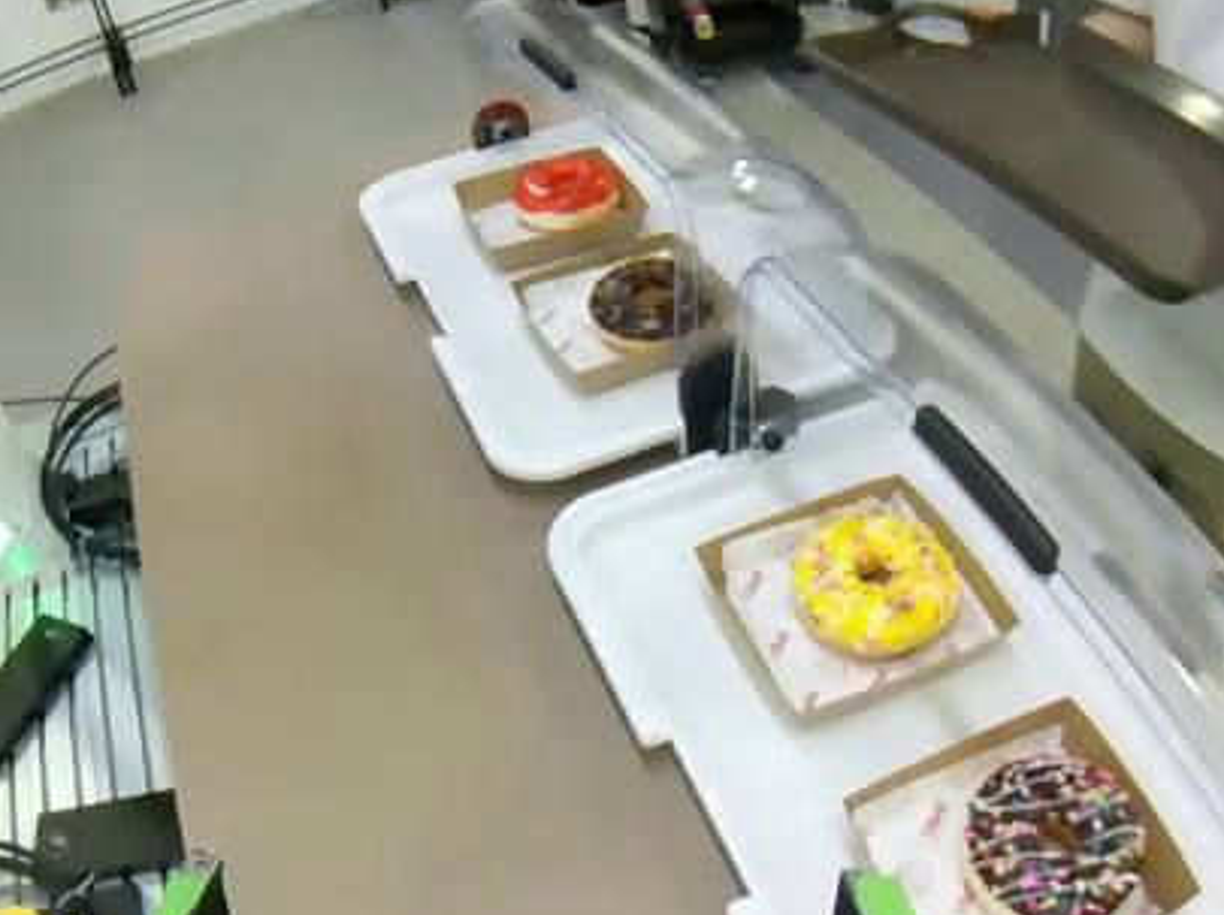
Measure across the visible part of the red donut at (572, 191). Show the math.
Actual size ≈ 9.2 cm
Edges: (518, 202), (622, 181)
Size in the image = √((622 − 518)² + (202 − 181)²) = 106 px
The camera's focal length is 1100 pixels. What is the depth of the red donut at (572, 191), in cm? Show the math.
Depth = focal length × actual size / size in the image = 1100 × 9.2 / 106 = 95.5 cm
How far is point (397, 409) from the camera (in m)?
0.80
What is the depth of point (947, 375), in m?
0.48
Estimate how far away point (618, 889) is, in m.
0.54
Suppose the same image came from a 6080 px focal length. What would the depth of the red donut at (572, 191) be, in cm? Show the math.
Depth = focal length × actual size / size in the image = 6080 × 9.2 / 106 = 527.7 cm
